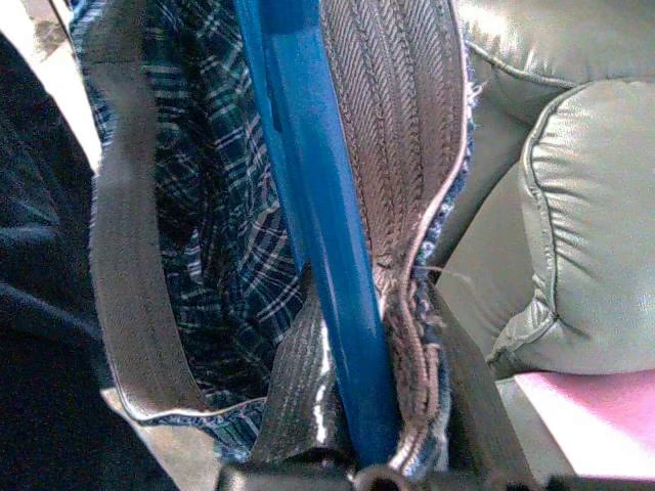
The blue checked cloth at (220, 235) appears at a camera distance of 178 mm.
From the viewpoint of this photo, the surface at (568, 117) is 361 mm away.
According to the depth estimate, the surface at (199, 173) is 178 mm from the camera.
